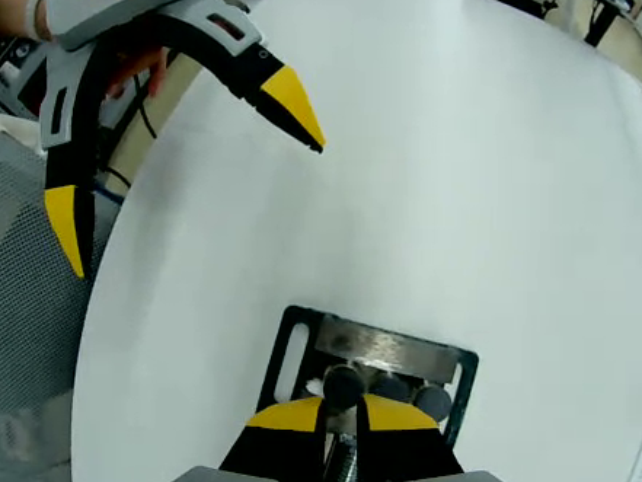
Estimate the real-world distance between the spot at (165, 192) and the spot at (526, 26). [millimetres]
510
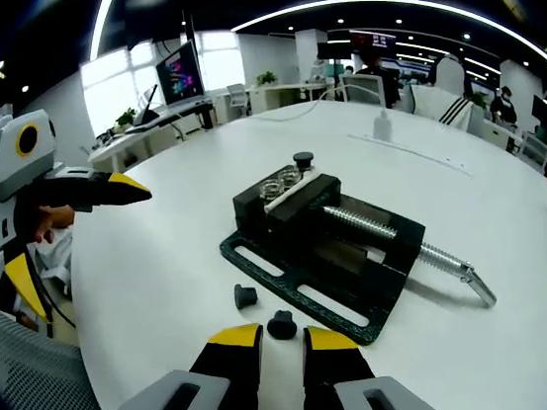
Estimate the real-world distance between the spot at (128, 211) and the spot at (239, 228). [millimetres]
221
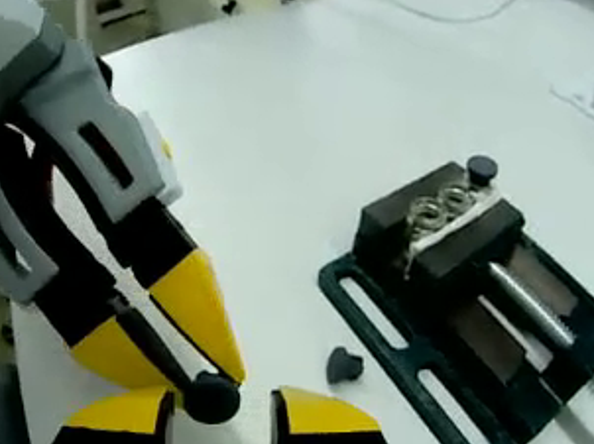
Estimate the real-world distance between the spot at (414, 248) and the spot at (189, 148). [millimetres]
220
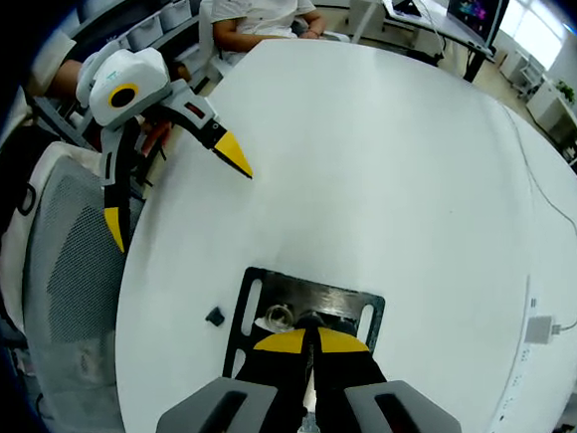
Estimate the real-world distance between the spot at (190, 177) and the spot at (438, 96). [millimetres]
432
